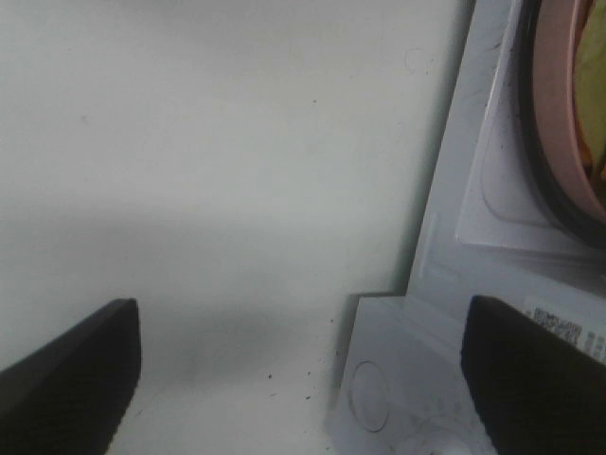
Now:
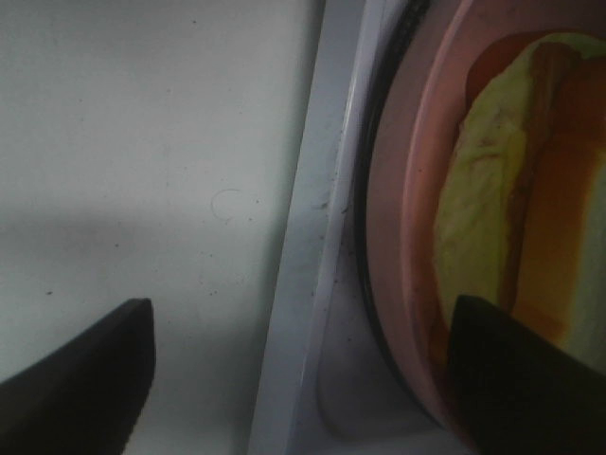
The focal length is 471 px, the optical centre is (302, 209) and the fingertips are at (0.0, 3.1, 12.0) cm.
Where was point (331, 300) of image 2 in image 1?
[497, 112]
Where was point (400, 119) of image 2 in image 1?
out of view
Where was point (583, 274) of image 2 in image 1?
out of view
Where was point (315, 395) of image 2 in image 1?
[480, 184]
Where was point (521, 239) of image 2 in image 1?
out of view
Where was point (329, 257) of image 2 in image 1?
[499, 80]
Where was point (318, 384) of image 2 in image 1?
[481, 176]
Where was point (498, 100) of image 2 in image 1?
out of view
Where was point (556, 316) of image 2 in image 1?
out of view
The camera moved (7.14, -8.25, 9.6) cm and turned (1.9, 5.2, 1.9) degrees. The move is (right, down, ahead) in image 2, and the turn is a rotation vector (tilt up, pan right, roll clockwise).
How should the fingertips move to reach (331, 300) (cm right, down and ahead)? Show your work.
In image 1: (497, 112)
Lens distortion: small
Corrected for the turn = (497, 112) rotated by (-1.9, -5.2, -1.9) degrees = (445, 126)
Parallax in y = 126 - 300 = -174 px
Pixels from centre = 126 - 209 = -83 px
Depth = (focal length × move down - pixels from centre × move ahead) / parallax = (471 × (-8.25) - (-83) × 9.6) / (-174) = (-3885.75 - (-796.8)) / (-174) = -3088.95 / (-174) = 17.8 cm
Right of the camera = (x - centre x) × depth / focal length = (331 - 302) × 17.8 / 471 = 1.1 cm
Down from the camera = (y - centre y) × depth / focal length = (300 - 209) × 17.8 / 471 = 3.4 cm
Offset = (right, down, depth) - fingertips = (1.1, 3.4, 17.8) - (0.0, 3.1, 12.0) = (1.1, 0.3, 5.8) cm
If I closed now, would that point be between the fingertips? no
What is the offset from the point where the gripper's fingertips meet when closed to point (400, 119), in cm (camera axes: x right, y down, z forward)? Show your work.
In image 1: out of view, so can't triangulate
Estimated depth ≈ 14.4 cm
Right of the camera = (x - centre x) × depth / focal length = (400 - 302) × 14.4 / 471 = 3.0 cm
Down from the camera = (y - centre y) × depth / focal length = (119 - 209) × 14.4 / 471 = -2.8 cm
Offset = (right, down, depth) - fingertips = (3.0, -2.8, 14.4) - (0.0, 3.1, 12.0) = (3.0, -5.9, 2.4) cm
If I closed now, would that point be between the fingertips? no
